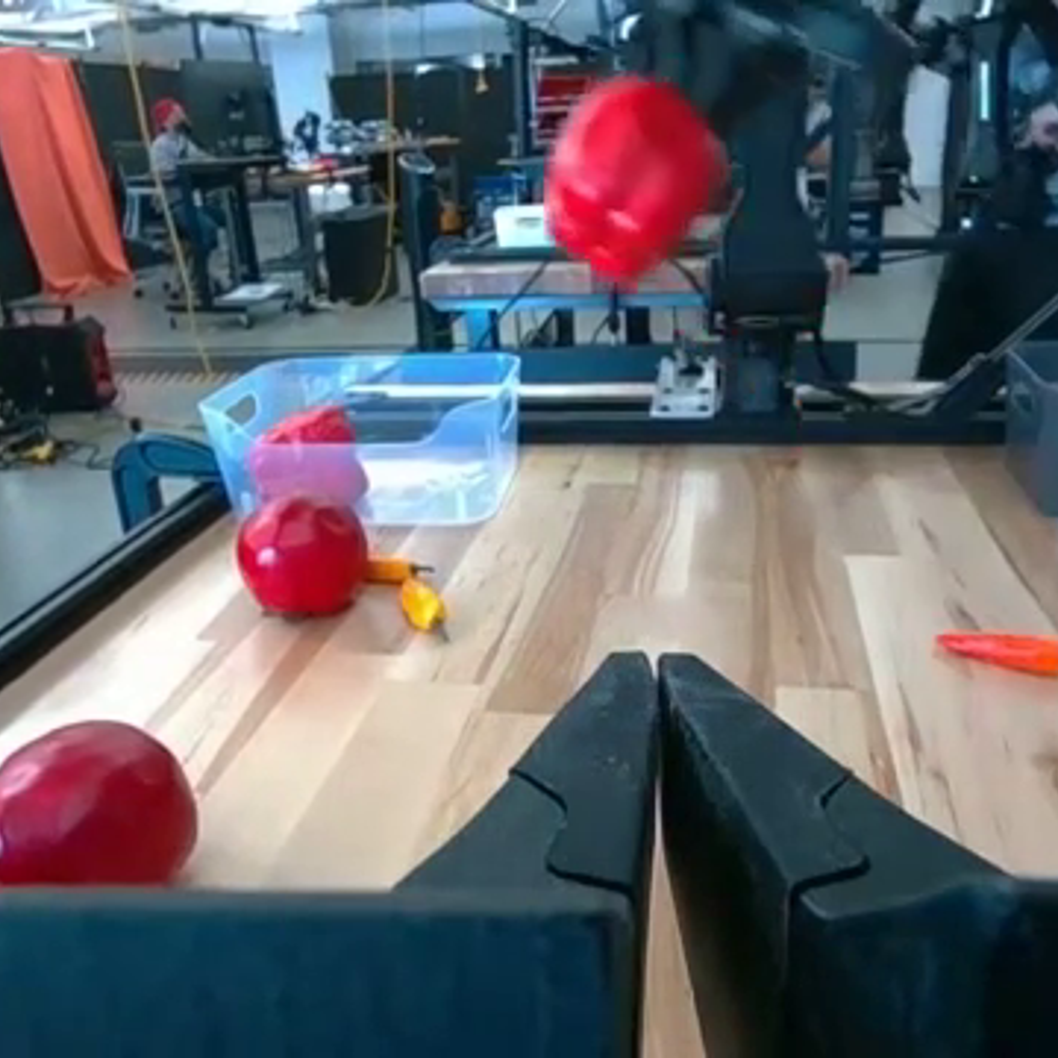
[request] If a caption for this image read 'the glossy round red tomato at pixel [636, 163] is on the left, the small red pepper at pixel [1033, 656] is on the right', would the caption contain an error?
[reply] no
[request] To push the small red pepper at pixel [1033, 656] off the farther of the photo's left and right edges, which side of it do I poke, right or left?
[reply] right
